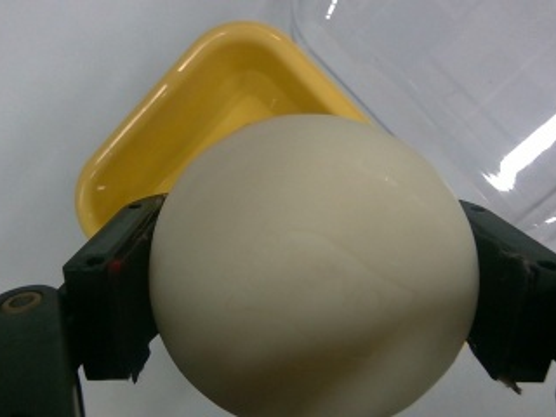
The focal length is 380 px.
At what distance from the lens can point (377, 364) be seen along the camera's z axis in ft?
0.235

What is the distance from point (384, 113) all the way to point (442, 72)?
1.04 inches

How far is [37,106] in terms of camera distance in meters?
0.158

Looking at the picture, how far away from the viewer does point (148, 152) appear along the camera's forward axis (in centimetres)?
13.3

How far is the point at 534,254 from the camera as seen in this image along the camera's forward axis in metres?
0.073

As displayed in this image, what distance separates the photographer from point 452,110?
5.87 inches

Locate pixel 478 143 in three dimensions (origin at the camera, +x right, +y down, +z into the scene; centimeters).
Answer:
(7.9, -2.6, 15.0)

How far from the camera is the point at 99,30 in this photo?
0.153 m

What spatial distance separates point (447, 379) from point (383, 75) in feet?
0.428

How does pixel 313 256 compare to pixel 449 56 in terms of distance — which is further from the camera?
pixel 449 56

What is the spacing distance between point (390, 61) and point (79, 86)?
12.9cm

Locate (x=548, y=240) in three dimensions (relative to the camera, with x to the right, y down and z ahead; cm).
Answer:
(10.8, 1.3, 15.3)

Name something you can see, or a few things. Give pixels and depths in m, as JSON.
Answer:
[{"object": "white ball", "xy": [313, 261], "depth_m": 0.067}, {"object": "yellow tray", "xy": [185, 112], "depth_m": 0.131}]

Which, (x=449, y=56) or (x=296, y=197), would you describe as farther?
(x=449, y=56)

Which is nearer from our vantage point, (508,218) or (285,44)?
(285,44)

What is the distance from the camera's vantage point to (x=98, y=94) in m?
0.156

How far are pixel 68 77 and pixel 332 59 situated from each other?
0.365ft

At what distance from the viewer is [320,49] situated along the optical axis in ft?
0.489
